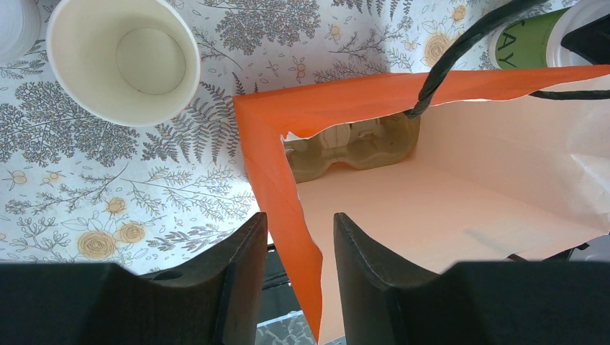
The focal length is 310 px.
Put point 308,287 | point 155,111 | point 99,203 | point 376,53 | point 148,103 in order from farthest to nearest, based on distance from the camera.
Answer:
point 376,53 > point 99,203 > point 148,103 > point 155,111 > point 308,287

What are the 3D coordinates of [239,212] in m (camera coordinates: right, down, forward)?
(-0.088, 0.048, 0.410)

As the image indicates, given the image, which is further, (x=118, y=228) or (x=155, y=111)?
(x=118, y=228)

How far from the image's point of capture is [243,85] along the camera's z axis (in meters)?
0.36

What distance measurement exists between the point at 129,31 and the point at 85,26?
0.258ft

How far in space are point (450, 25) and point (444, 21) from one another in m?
0.01

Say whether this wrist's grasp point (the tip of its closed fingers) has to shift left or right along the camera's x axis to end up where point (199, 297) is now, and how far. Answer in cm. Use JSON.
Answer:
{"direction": "left", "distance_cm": 1.6}

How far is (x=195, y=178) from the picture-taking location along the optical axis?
1.244 ft

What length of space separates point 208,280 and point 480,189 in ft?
0.97

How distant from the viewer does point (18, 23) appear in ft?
0.83

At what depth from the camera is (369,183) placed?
354mm

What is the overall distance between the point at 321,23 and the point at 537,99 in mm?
243

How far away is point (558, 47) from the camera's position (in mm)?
343

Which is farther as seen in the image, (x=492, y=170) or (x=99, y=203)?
(x=99, y=203)

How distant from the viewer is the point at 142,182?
36.2cm

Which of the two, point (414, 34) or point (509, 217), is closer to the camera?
point (509, 217)

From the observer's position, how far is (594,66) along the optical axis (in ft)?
0.63

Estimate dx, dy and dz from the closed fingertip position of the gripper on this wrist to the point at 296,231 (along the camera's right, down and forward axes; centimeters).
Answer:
(-0.3, 0.9, 0.8)

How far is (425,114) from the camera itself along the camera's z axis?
365mm

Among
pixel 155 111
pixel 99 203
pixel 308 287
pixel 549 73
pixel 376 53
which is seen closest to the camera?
pixel 308 287

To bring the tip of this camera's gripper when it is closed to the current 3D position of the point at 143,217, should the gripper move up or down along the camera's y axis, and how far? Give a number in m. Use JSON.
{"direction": "down", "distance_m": 0.032}

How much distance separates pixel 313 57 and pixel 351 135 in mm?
107

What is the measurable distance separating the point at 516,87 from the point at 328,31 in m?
0.25

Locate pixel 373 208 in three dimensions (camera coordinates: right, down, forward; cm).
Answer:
(6.5, 3.2, 30.0)

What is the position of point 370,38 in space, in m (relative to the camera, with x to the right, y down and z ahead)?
(0.082, -0.174, 0.390)

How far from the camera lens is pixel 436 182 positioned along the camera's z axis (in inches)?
12.92

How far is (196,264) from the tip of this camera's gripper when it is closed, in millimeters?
72
